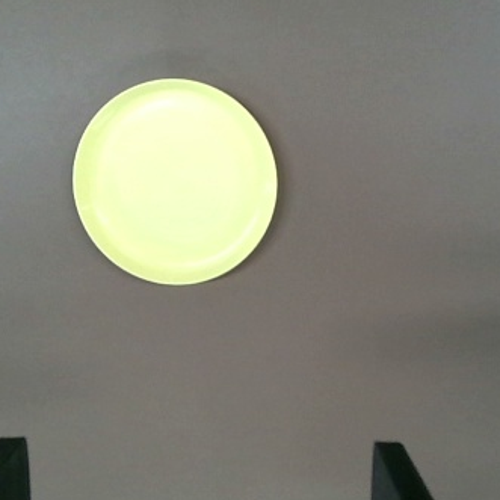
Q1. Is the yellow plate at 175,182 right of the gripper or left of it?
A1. From what I can see, left.

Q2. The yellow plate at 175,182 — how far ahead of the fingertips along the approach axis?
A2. 389mm ahead.

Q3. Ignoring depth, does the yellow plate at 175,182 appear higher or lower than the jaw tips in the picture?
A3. In the picture, the yellow plate at 175,182 appears higher than the jaw tips.

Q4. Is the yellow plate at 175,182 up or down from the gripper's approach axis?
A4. Shift up.

